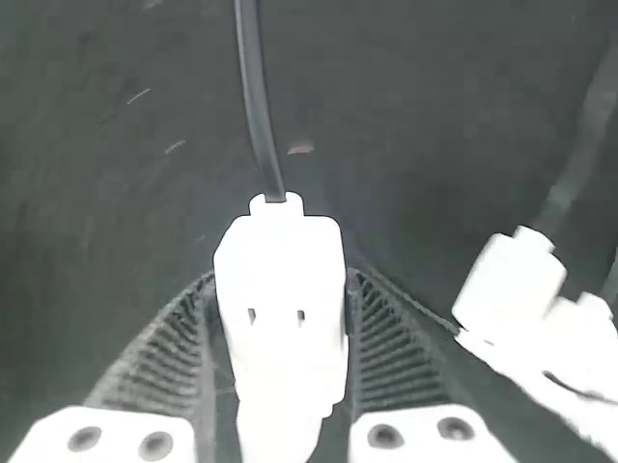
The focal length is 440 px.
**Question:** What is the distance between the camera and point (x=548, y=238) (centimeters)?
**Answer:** The camera sees point (x=548, y=238) at a depth of 22.2 cm.

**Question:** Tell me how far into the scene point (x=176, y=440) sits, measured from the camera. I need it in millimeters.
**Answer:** In camera coordinates, point (x=176, y=440) has a depth of 73 mm.

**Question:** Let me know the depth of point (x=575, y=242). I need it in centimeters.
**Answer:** Point (x=575, y=242) is at a depth of 22.3 cm.

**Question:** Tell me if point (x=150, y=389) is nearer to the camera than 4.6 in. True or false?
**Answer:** true

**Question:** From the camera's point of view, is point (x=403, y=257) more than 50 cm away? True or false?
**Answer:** false

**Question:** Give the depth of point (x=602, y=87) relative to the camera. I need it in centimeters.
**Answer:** Point (x=602, y=87) is at a depth of 21.0 cm.

